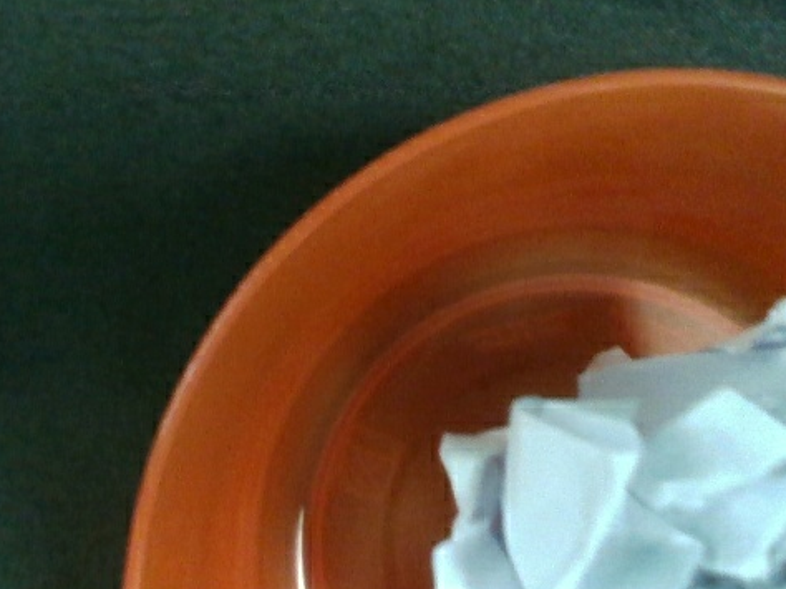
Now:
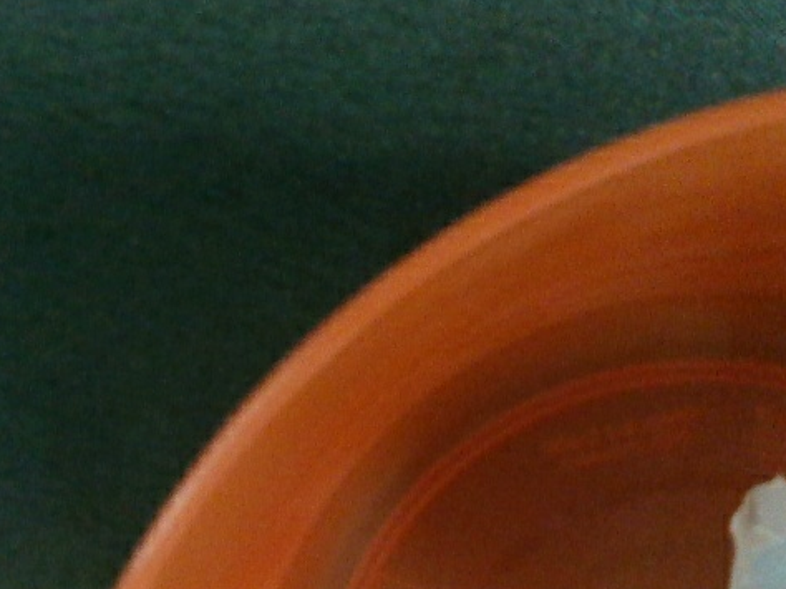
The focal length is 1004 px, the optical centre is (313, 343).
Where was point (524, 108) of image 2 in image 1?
[448, 99]
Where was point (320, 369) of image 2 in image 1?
[308, 241]
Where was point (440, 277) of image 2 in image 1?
[376, 190]
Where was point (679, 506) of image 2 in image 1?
[555, 373]
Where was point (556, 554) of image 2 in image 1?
[471, 407]
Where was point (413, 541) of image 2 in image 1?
[373, 399]
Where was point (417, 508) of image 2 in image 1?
[375, 376]
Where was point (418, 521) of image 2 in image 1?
[377, 385]
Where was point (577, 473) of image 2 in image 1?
[486, 351]
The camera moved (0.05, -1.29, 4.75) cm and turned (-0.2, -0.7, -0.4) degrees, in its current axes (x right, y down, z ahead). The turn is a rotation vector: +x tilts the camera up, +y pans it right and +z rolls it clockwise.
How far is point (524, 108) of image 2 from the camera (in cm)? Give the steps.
In image 1: (448, 99)
Lens distortion: small
With the camera's turn undone = (448, 99) rotated by (0.2, 0.7, 0.4) degrees = (462, 96)
Disparity in x = 462 − 524 = -62 px
Pixels from centre = 462 − 313 = 149 px
Depth = (focal length × move right − pixels from centre × move ahead) ÷ disparity = (1004 × 0.05 − 149 × 4.75) ÷ (-62) = (50.2 − 707.75) ÷ (-62) = -657.55 ÷ (-62) = 10.6 cm
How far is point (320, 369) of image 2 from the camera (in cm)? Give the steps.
In image 1: (308, 241)
Lens distortion: small
With the camera's turn undone = (308, 241) rotated by (0.2, 0.7, 0.4) degrees = (321, 237)
Disparity in y = 237 − 369 = -132 px
Pixels from centre = 237 − 343 = -106 px
Depth = (focal length × move down − pixels from centre × move ahead) ÷ disparity = (1004 × (-1.29) − (-106) × 4.75) ÷ (-132) = (-1295.16 − (-503.5)) ÷ (-132) = -791.66 ÷ (-132) = 6.0 cm
